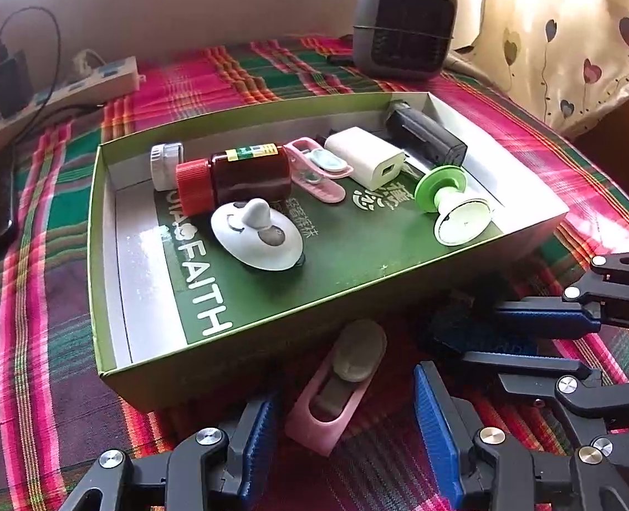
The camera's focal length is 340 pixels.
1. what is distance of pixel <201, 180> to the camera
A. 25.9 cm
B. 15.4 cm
B
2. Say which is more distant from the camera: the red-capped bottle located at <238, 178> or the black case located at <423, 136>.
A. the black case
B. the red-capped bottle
A
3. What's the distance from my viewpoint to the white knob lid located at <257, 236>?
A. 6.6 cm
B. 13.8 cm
B
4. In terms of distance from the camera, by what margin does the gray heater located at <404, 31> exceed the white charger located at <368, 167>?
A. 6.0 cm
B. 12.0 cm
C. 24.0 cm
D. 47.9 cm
B
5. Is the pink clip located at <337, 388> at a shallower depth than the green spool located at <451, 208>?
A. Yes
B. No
A
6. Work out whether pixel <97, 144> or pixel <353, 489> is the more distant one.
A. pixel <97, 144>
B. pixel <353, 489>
A
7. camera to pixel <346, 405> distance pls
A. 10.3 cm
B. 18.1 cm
A
